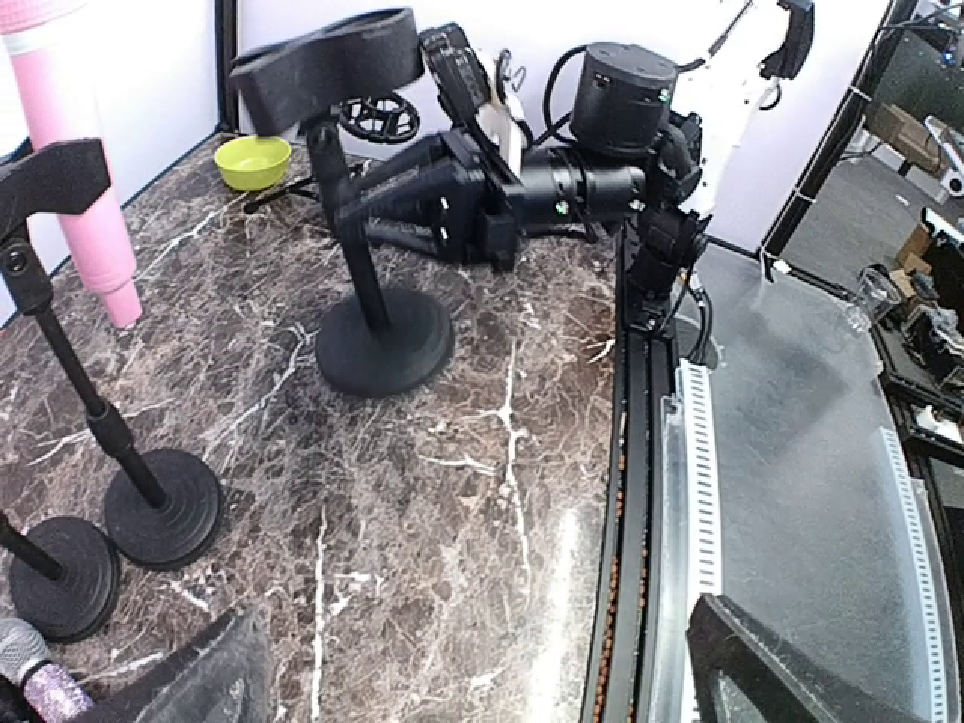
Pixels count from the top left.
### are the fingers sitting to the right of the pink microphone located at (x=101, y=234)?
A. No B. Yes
B

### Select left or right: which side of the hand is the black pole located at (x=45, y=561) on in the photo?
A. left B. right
A

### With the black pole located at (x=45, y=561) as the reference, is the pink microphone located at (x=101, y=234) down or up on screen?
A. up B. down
A

